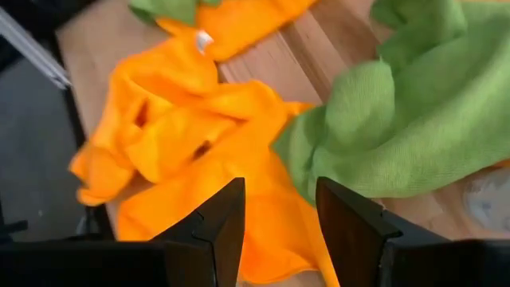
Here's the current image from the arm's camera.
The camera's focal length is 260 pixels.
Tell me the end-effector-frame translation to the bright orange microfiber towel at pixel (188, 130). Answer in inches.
You'd move 3.8 in to the left, 1.5 in down and 8.0 in forward.
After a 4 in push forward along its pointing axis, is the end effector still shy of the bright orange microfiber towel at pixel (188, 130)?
Yes
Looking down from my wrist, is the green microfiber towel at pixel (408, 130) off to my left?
No
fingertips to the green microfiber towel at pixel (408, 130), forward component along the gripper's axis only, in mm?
Looks like 115 mm.
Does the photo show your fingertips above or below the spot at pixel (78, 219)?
The fingertips appear above the spot at pixel (78, 219) in the photo.
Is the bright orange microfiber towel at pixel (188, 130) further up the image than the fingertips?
Yes.
